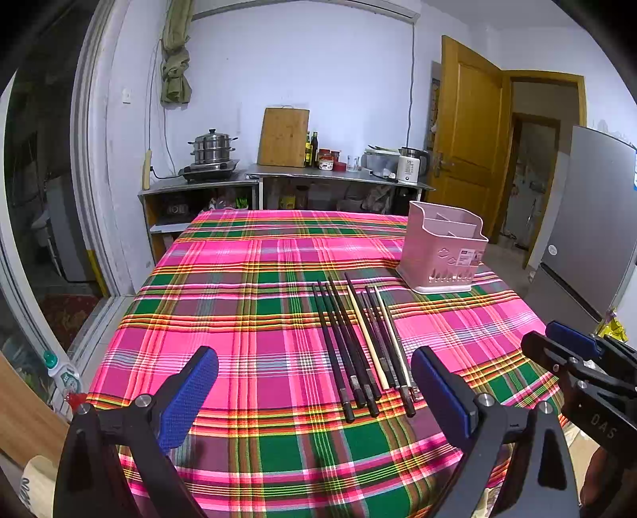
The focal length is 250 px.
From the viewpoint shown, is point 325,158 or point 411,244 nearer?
point 411,244

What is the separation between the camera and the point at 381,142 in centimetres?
163.3

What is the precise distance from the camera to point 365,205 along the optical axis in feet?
5.73

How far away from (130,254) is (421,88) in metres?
2.39

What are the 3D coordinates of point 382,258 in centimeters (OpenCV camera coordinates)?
(14.0, -4.3, 50.0)

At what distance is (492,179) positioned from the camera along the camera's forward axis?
5.073 ft

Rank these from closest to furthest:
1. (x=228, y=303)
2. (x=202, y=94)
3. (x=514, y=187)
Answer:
(x=228, y=303), (x=202, y=94), (x=514, y=187)

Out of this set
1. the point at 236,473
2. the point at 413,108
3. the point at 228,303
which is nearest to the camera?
the point at 236,473

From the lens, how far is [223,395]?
0.22 meters

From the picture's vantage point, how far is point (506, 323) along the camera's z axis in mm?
341

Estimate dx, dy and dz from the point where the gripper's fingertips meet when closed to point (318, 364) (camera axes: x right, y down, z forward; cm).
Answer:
(0.3, 6.3, 13.8)

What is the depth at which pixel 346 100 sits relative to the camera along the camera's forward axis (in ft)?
4.70

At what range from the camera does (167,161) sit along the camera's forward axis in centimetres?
135.9

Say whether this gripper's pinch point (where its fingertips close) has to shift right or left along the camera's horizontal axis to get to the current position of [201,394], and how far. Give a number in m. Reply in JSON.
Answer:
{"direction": "left", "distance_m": 0.047}

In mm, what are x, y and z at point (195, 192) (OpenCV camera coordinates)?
(-765, -549, 1357)

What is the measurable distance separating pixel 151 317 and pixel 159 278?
10.9cm

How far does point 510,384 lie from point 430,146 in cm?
192.2

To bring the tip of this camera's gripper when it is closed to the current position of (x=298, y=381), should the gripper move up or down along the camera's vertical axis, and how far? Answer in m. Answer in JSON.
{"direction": "down", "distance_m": 0.075}

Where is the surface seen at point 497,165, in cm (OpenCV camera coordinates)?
(152.9, -95.2, 147.8)

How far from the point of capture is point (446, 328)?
0.33 metres

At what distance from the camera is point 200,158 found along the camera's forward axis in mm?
1230

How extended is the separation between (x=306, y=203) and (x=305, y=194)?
65 millimetres

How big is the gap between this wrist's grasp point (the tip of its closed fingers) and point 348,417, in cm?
13.1

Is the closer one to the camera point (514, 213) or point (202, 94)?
point (202, 94)

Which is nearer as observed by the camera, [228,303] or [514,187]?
[228,303]

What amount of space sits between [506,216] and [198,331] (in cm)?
403.8

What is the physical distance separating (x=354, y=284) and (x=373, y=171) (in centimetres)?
146.1
